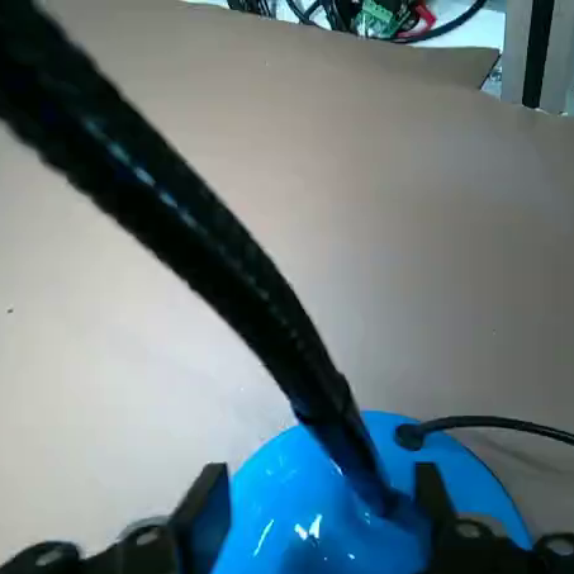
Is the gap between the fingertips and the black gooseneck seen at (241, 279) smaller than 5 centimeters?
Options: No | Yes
No
